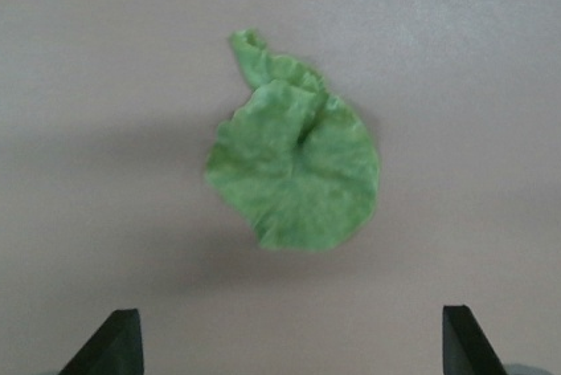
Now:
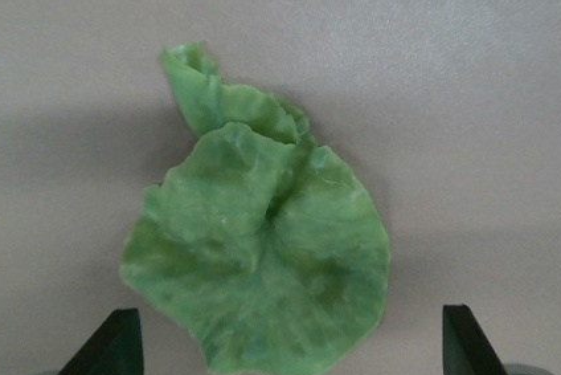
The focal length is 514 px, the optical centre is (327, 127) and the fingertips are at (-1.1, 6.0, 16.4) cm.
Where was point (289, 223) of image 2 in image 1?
[312, 146]
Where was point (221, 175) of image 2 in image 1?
[269, 113]
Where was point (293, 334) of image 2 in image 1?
[315, 220]
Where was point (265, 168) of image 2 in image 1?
[297, 108]
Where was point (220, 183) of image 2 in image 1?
[268, 118]
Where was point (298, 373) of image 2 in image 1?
[319, 245]
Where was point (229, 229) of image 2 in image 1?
[274, 148]
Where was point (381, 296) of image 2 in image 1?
[374, 197]
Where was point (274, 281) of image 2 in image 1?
[303, 184]
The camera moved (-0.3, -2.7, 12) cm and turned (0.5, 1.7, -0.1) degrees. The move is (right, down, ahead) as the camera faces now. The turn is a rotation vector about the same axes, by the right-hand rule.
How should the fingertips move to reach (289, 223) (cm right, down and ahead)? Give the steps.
Match in image 1: (312, 146)
Lens distortion: small
Without the rotation = (312, 146) rotated by (-0.5, -1.7, 0.1) degrees = (297, 150)
Parallax in y = 150 - 223 = -73 px
Pixels from centre = 150 - 127 = 23 px
Depth = (focal length × move down - pixels from centre × move ahead) / parallax = (514 × (-2.7) - 23 × 12) / (-73) = (-1387.8 - 276) / (-73) = -1663.8 / (-73) = 22.8 cm
Right of the camera = (x - centre x) × depth / focal length = (289 - 327) × 22.8 / 514 = -1.7 cm
Down from the camera = (y - centre y) × depth / focal length = (223 - 127) × 22.8 / 514 = 4.3 cm
From the fingertips = (right, down, depth) - fingertips = (-1.7, 4.3, 22.8) - (-1.1, 6.0, 16.4) = (-0.6, -1.7, 6.4) cm
If I closed now, would that point be between the fingertips? no
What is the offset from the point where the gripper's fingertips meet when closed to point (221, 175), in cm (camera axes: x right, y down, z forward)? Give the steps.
Match in image 1: (269, 113)
Lens distortion: small
Without the rotation = (269, 113) rotated by (-0.5, -1.7, 0.1) degrees = (254, 117)
Parallax in y = 117 - 175 = -58 px
Pixels from centre = 117 - 127 = -10 px
Depth = (focal length × move down - pixels from centre × move ahead) / parallax = (514 × (-2.7) - (-10) × 12) / (-58) = (-1387.8 - (-120)) / (-58) = -1267.8 / (-58) = 21.9 cm
Right of the camera = (x - centre x) × depth / focal length = (221 - 327) × 21.9 / 514 = -4.5 cm
Down from the camera = (y - centre y) × depth / focal length = (175 - 127) × 21.9 / 514 = 2.0 cm
From the fingertips = (right, down, depth) - fingertips = (-4.5, 2.0, 21.9) - (-1.1, 6.0, 16.4) = (-3.4, -4.0, 5.5) cm
If I closed now, would that point be between the fingertips? no
